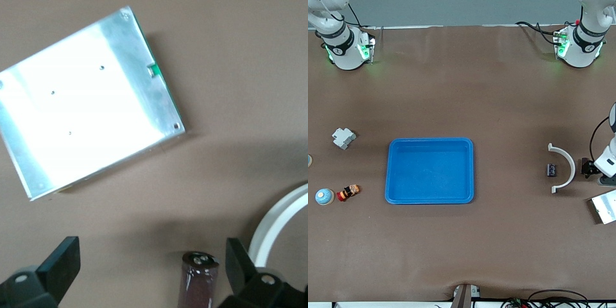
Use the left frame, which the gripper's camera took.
Any idea how wide the silver plate at [83, 106] is?
A) 29.6 centimeters B) 13.0 centimeters C) 44.6 centimeters D) 19.6 centimeters
B) 13.0 centimeters
What's the distance to the silver plate at [83, 106] from the camera position?
A) 36.8 centimeters B) 18.3 centimeters
B) 18.3 centimeters
